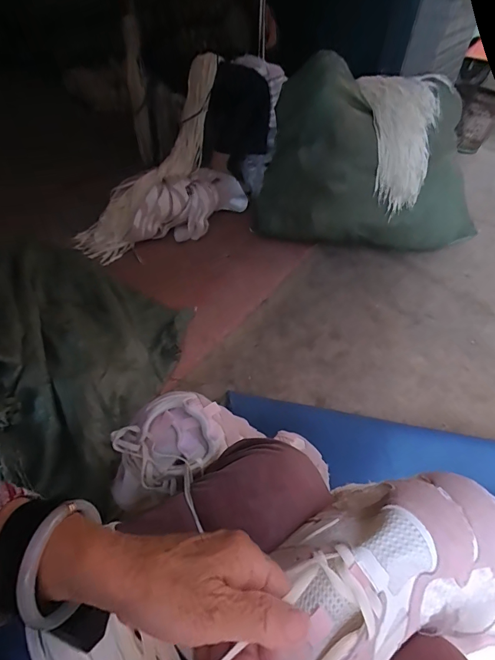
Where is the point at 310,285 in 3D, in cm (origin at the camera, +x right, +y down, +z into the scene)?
(21.6, -15.3, 129.4)

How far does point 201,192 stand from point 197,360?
26.26 inches

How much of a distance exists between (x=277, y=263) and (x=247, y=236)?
0.557ft

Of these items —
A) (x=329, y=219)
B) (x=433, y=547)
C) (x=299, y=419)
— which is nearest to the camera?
(x=433, y=547)

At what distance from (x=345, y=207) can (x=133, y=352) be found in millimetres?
892

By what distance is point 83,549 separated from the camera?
0.700ft

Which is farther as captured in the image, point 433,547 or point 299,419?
point 299,419

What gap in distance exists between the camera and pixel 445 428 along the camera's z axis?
948 millimetres

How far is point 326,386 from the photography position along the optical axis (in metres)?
0.99

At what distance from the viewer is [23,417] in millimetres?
673

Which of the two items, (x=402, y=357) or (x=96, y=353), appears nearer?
(x=96, y=353)

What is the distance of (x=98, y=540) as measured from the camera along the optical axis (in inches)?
8.63

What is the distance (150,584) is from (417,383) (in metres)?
0.99

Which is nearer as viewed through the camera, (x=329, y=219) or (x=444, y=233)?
(x=329, y=219)

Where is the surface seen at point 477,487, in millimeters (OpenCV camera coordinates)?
(180, 123, 294)

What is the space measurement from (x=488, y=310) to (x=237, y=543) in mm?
1389

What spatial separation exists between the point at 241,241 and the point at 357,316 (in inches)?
20.18

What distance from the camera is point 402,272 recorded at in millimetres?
1387

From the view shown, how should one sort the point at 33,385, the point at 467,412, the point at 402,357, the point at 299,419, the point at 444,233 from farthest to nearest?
1. the point at 444,233
2. the point at 402,357
3. the point at 467,412
4. the point at 299,419
5. the point at 33,385

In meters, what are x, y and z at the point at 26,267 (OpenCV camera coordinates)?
(-0.585, -0.165, 0.996)

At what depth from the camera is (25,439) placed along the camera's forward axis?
0.67 meters

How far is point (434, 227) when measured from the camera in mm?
1424

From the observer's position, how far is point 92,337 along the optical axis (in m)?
0.77
